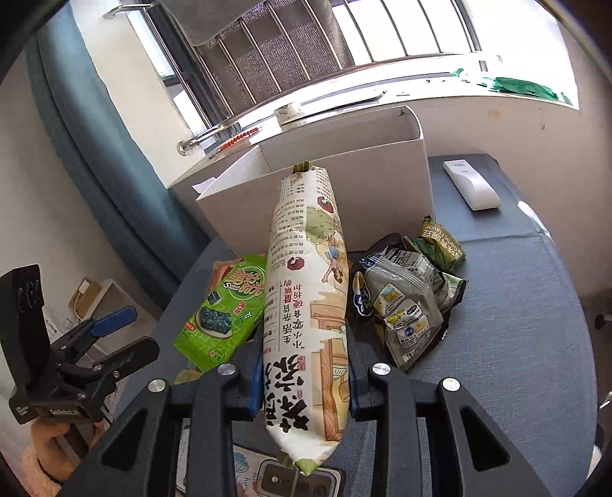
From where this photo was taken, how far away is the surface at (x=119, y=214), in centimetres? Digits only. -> 57.3
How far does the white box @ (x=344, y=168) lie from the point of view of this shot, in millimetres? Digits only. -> 202
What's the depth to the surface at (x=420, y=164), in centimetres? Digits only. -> 17.6
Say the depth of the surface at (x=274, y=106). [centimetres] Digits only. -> 84.0
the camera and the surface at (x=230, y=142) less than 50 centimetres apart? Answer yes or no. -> No.
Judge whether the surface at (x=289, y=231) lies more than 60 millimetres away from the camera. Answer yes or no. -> Yes.
